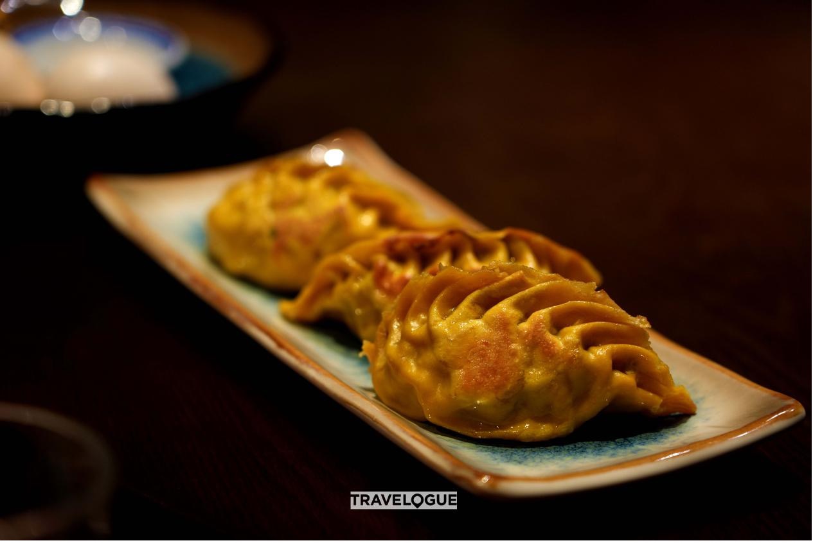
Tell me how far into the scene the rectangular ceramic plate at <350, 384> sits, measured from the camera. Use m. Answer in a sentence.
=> Measured from the camera, the rectangular ceramic plate at <350, 384> is 0.408 m away.
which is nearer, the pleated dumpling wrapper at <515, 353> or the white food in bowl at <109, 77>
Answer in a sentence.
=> The pleated dumpling wrapper at <515, 353> and the white food in bowl at <109, 77> differ in depth, and the closer of them is the pleated dumpling wrapper.
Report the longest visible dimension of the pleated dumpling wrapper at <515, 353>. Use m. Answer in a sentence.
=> The longest visible dimension of the pleated dumpling wrapper at <515, 353> is 0.090 m.
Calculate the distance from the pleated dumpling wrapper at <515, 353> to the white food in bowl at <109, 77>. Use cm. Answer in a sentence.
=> A straight line from the pleated dumpling wrapper at <515, 353> to the white food in bowl at <109, 77> would be 30.5 cm long.
